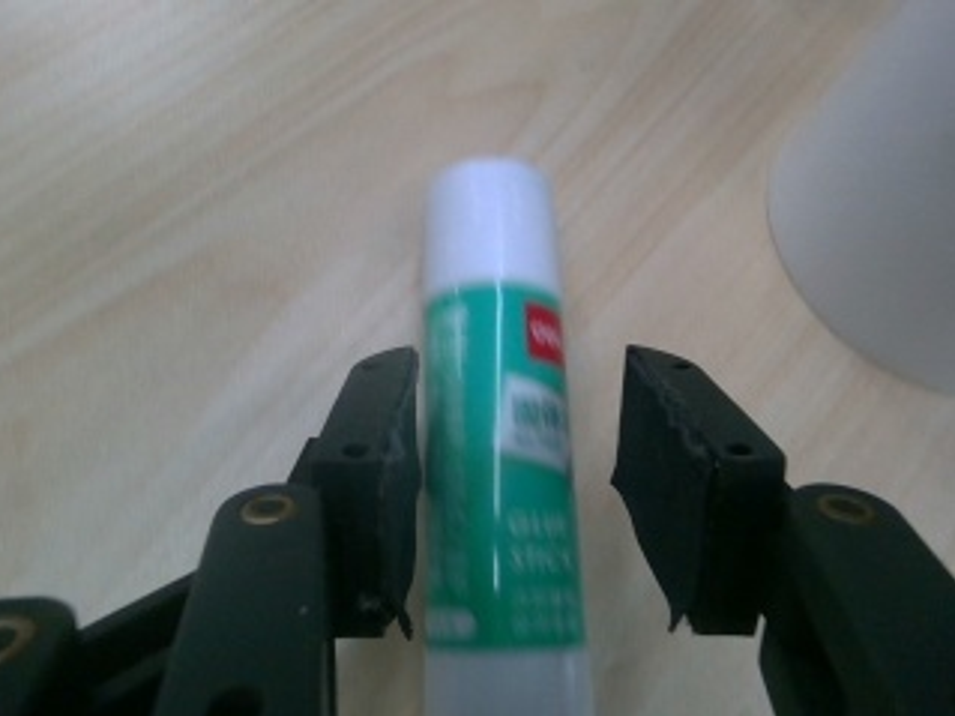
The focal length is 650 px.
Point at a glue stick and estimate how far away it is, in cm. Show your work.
Pixel: (507, 666)
Edges: (429, 438), (567, 438)
Apparent size = 567 − 429 = 138 px
Actual size ≈ 2.0 cm
Depth = focal length × actual size ÷ apparent size = 650 × 2.0 ÷ 138 = 9.4 cm
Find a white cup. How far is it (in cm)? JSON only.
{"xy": [932, 178], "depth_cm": 11.4}
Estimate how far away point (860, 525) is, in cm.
6.5
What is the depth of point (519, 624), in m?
0.09
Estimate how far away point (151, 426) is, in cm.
12.3
